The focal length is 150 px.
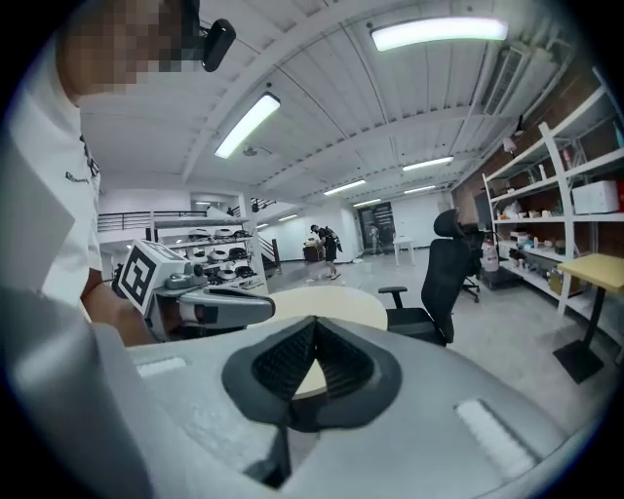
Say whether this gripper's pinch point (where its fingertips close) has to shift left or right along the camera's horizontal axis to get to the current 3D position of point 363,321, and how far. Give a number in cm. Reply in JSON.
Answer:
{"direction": "right", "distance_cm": 21.5}

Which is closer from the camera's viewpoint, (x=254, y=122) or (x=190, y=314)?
(x=190, y=314)

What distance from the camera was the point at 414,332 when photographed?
56.6 cm

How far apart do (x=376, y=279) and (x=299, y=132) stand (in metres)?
3.39

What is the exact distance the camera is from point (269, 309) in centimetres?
14.5

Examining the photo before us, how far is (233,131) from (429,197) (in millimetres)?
6278

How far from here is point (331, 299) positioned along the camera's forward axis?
919 millimetres

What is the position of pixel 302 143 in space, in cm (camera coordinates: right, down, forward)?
(-23.9, -173.3, 224.1)

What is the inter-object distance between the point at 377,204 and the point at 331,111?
4.26 meters

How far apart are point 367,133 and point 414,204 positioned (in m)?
4.10

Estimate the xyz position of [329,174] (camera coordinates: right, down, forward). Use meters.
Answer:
(0.329, -1.825, 3.654)

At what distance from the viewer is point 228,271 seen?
259.2cm

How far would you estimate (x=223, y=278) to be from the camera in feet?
7.98

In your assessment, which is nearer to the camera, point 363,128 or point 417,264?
point 363,128

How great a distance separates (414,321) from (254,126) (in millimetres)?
2306

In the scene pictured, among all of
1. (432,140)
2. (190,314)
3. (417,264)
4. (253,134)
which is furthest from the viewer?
(417,264)

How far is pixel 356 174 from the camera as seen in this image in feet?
12.64

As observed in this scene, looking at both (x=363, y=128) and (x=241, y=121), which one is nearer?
(x=241, y=121)

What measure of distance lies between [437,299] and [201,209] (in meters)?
9.51

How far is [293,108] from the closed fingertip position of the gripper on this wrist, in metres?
2.24

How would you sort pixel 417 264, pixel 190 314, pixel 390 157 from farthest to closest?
pixel 417 264
pixel 390 157
pixel 190 314

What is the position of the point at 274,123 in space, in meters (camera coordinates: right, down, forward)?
(-0.582, -1.670, 1.649)

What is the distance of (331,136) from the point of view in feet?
7.08

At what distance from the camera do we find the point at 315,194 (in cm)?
481.6

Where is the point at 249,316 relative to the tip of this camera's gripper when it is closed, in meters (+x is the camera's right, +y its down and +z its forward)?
(-0.062, 0.021, 0.027)

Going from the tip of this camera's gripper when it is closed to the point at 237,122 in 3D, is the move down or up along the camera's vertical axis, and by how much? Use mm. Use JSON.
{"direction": "up", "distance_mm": 1330}

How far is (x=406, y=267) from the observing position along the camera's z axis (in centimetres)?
373.3
